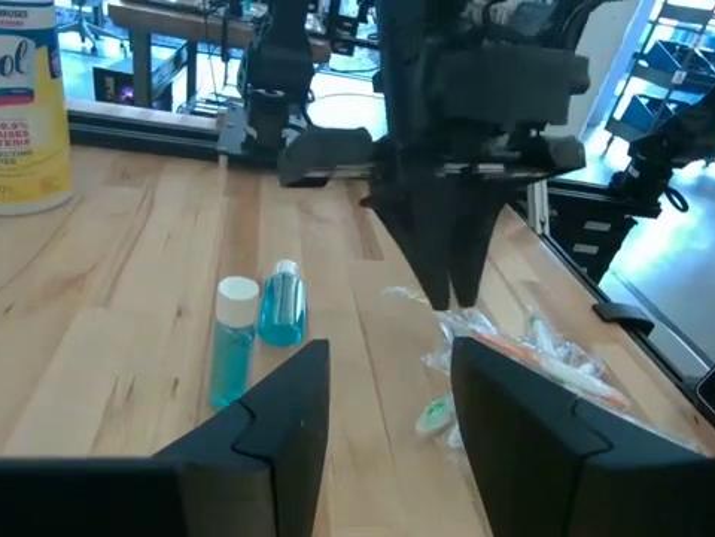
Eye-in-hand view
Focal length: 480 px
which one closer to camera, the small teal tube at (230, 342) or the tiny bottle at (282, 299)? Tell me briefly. Going with the small teal tube.
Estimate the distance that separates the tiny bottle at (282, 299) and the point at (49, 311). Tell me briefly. Approximately 6.7 in.
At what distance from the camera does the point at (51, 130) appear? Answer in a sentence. It's about 16.8 in away.
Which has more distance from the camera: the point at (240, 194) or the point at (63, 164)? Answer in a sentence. The point at (240, 194) is the farther one.
